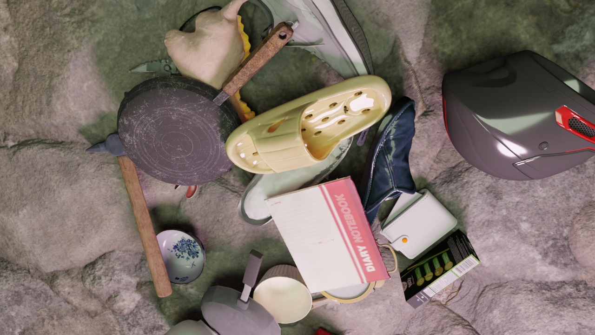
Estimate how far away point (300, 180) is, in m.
0.694
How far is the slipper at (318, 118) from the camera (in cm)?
62.6
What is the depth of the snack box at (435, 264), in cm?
78.9
